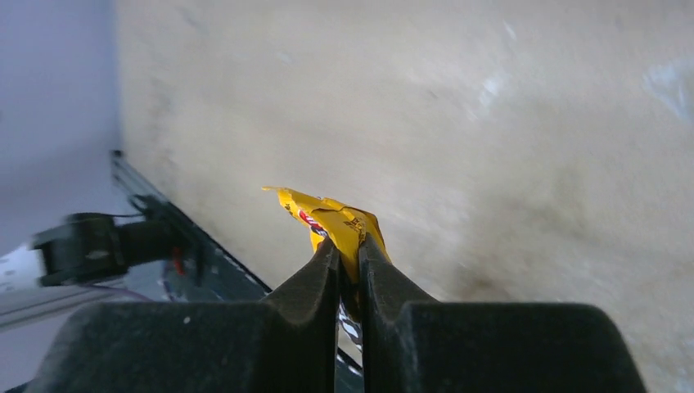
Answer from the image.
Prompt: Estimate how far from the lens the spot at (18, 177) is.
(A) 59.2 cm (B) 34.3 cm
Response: (A) 59.2 cm

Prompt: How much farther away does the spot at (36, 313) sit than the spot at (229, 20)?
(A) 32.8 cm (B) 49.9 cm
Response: (A) 32.8 cm

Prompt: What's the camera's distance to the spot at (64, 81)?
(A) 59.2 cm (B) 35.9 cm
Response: (A) 59.2 cm

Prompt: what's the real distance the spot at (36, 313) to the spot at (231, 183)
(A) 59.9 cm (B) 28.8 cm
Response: (A) 59.9 cm

